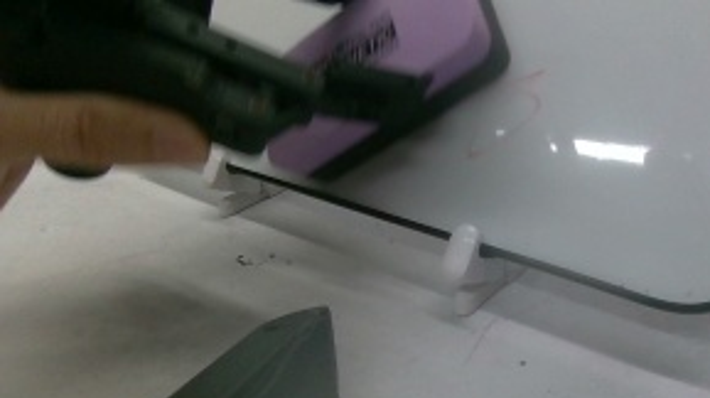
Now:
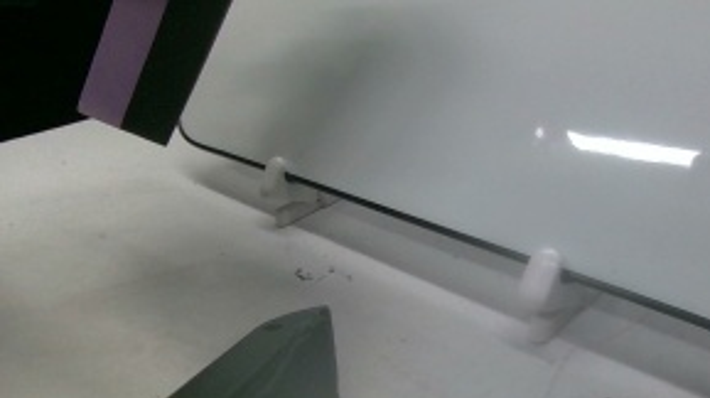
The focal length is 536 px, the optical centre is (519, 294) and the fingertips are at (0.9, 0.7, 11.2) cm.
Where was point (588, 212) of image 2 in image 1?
[506, 193]
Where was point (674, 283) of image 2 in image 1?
[581, 255]
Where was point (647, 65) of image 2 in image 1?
[559, 62]
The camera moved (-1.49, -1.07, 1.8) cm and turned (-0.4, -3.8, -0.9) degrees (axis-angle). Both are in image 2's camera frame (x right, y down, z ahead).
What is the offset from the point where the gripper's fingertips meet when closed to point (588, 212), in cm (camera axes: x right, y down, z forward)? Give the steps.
Same point in image 1: (506, 193)
Lens distortion: small
Without the rotation = (506, 193) rotated by (0.4, 3.8, 0.9) degrees = (543, 189)
Parallax in x = 543 - 588 = -45 px
Pixels from centre = 543 - 519 = 24 px
Depth = (focal length * move right - pixels from centre * move ahead) / parallax = (536 * (-1.49) - 24 * 1.8) / (-45) = (-798.64 - 43.2) / (-45) = -841.84 / (-45) = 18.7 cm
Right of the camera = (x - centre x) * depth / focal length = (588 - 519) * 18.7 / 536 = 2.4 cm
Down from the camera = (y - centre y) * depth / focal length = (212 - 294) * 18.7 / 536 = -2.9 cm
Offset = (right, down, depth) - fingertips = (2.4, -2.9, 18.7) - (0.9, 0.7, 11.2) = (1.5, -3.6, 7.5) cm
Would the fingertips close on that exact spot? no
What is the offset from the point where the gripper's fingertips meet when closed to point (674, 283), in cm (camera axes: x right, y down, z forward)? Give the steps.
Same point in image 1: (581, 255)
Lens distortion: small
Without the rotation = (581, 255) rotated by (0.4, 3.8, 0.9) degrees = (618, 252)
Parallax in x = 618 - 674 = -56 px
Pixels from centre = 618 - 519 = 99 px
Depth = (focal length * move right - pixels from centre * move ahead) / parallax = (536 * (-1.49) - 99 * 1.8) / (-56) = (-798.64 - 178.2) / (-56) = -976.84 / (-56) = 17.4 cm
Right of the camera = (x - centre x) * depth / focal length = (674 - 519) * 17.4 / 536 = 5.0 cm
Down from the camera = (y - centre y) * depth / focal length = (283 - 294) * 17.4 / 536 = -0.4 cm
Offset = (right, down, depth) - fingertips = (5.0, -0.4, 17.4) - (0.9, 0.7, 11.2) = (4.1, -1.1, 6.2) cm
Would the fingertips close on that exact spot? no
